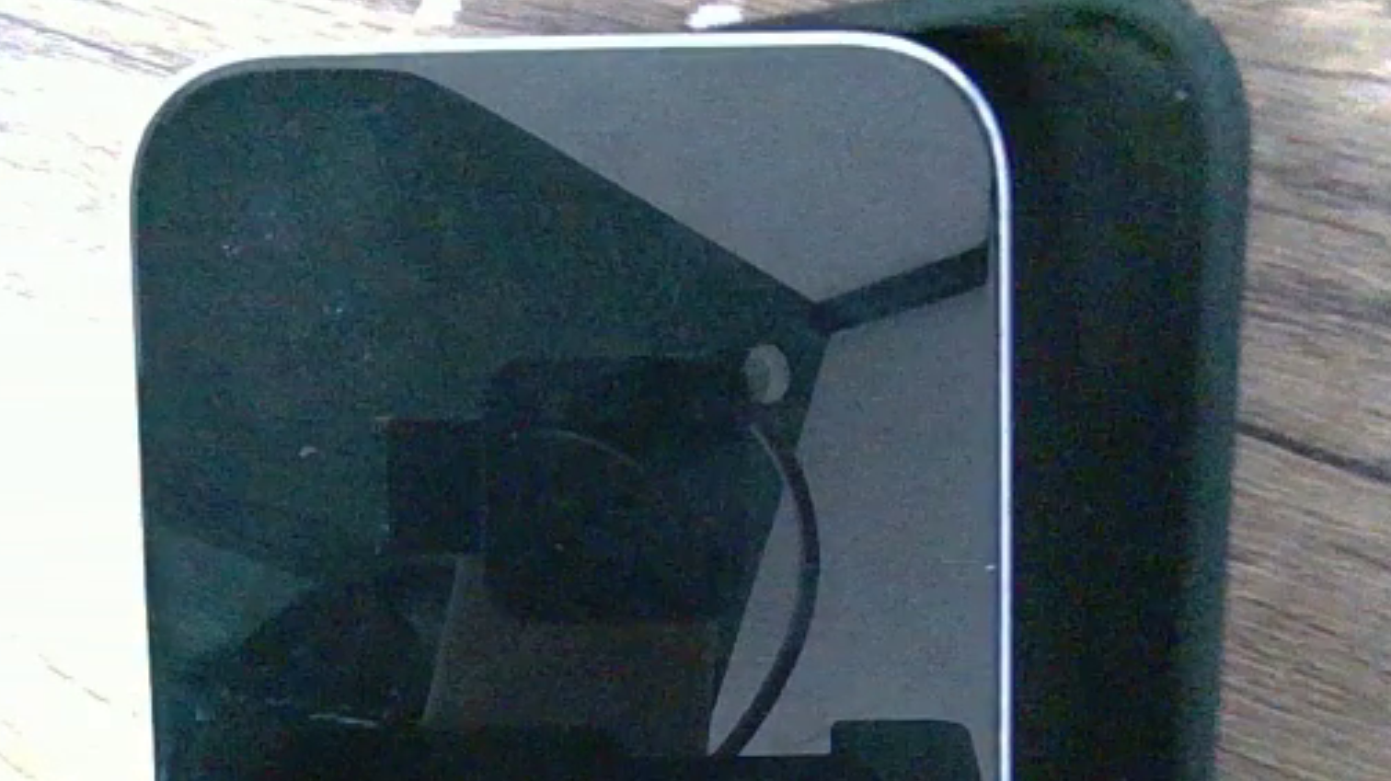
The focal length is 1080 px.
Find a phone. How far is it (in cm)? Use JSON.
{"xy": [578, 362], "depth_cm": 8.6}
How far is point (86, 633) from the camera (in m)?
0.155
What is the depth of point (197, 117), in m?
0.086
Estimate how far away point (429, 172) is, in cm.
8.6
